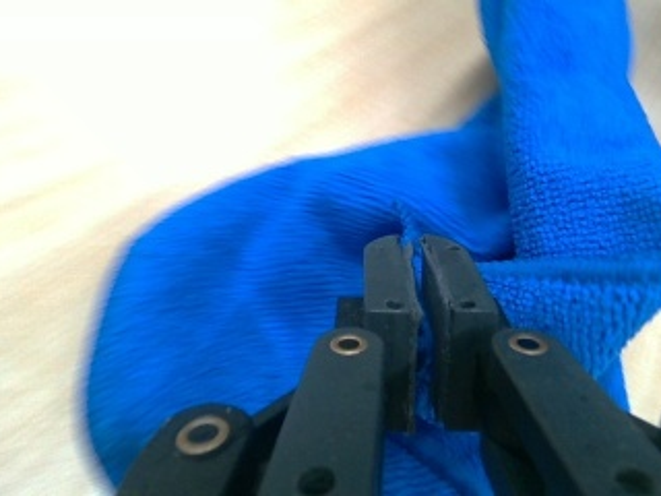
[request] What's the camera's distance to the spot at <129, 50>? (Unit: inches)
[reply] Approximately 7.9 inches.
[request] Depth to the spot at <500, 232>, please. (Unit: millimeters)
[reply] Maybe 136 millimeters.
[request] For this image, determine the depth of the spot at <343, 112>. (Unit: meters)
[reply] Maybe 0.191 meters.
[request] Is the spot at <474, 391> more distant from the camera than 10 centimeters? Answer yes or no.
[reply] no
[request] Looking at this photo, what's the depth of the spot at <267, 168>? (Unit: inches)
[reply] Approximately 6.0 inches.
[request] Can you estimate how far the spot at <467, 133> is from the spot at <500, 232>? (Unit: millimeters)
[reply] Close to 52 millimeters.
